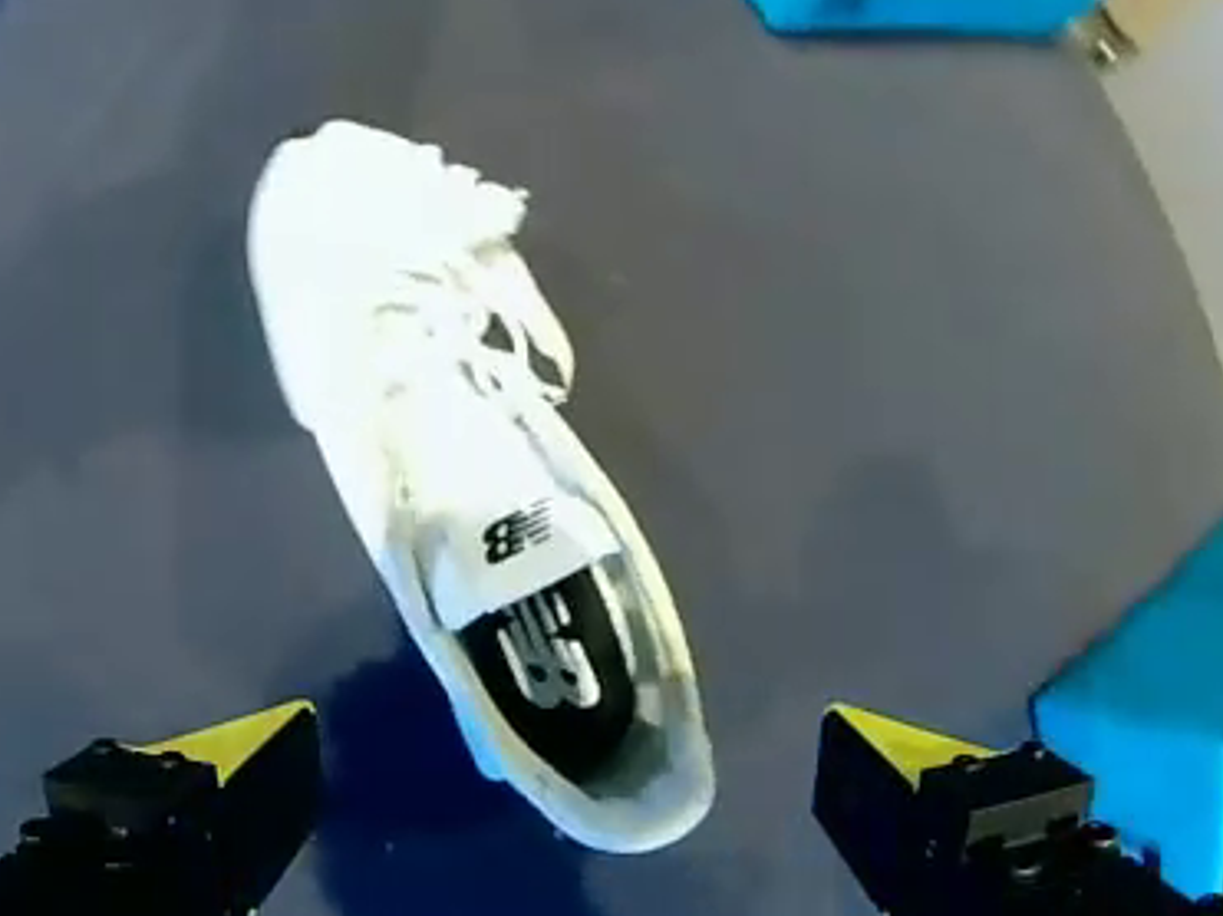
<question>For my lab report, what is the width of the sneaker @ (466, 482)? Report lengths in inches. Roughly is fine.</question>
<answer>3 inches.</answer>
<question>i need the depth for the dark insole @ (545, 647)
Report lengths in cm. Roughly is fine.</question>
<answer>25 centimeters.</answer>
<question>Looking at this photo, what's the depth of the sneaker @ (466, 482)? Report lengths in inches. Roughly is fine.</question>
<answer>8 inches.</answer>
